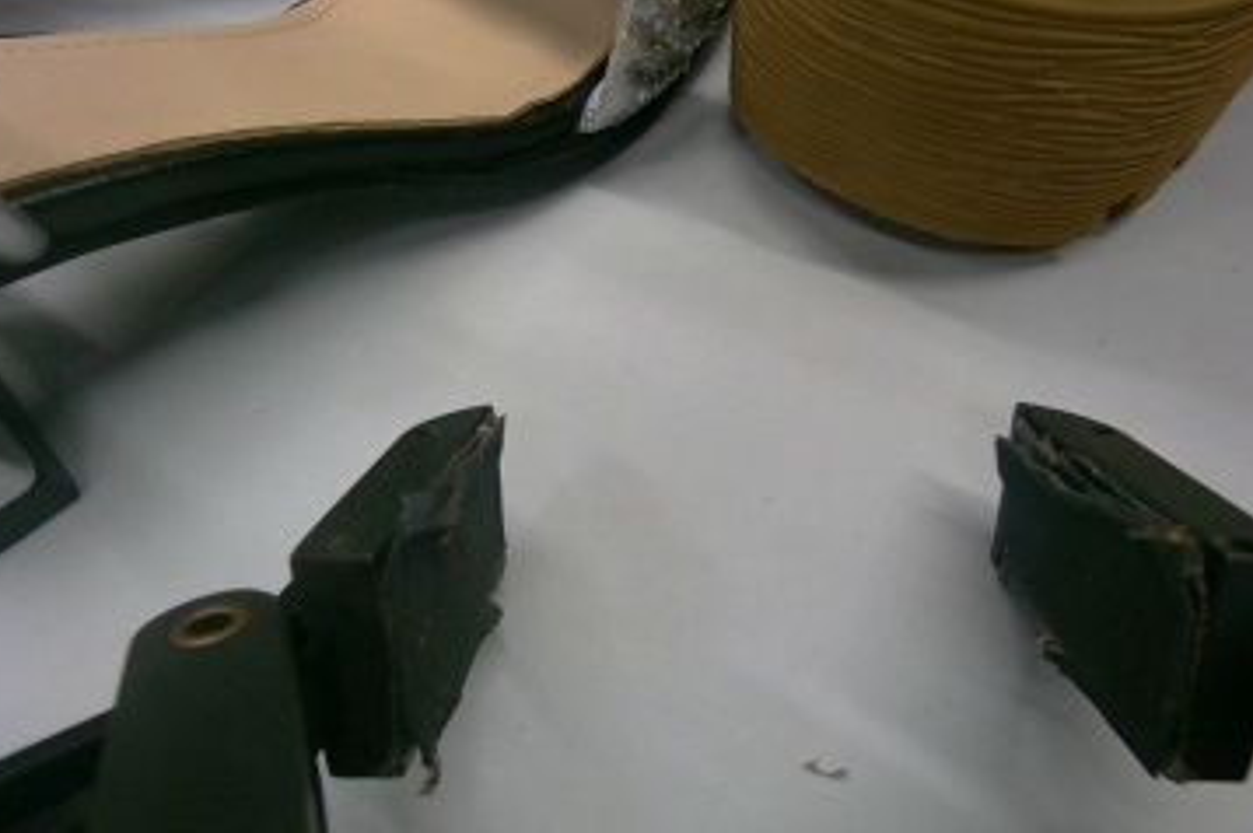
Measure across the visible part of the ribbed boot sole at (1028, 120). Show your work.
Real span ≈ 7.9 cm
Edge pixels: (740, 120), (1216, 120)
Span in the image = 1216 - 740 = 476 px
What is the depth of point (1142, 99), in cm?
10.9
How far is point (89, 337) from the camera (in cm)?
13.0
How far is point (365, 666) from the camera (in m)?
0.061
